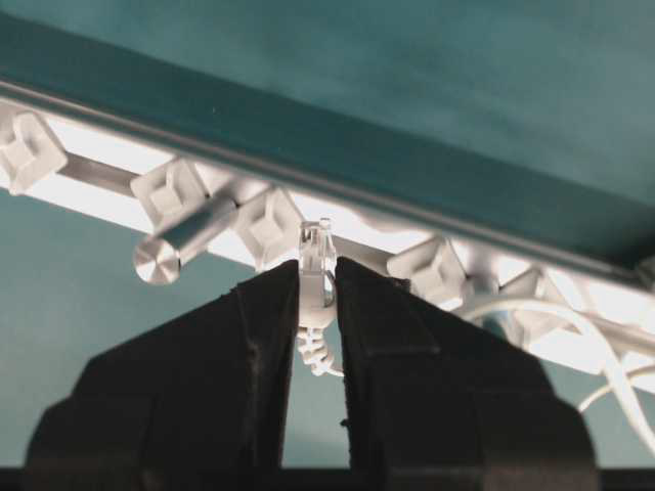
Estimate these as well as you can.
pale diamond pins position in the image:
(268, 228)
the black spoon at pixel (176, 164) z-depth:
can't see any black spoon
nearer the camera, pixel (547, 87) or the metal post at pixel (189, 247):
the metal post at pixel (189, 247)
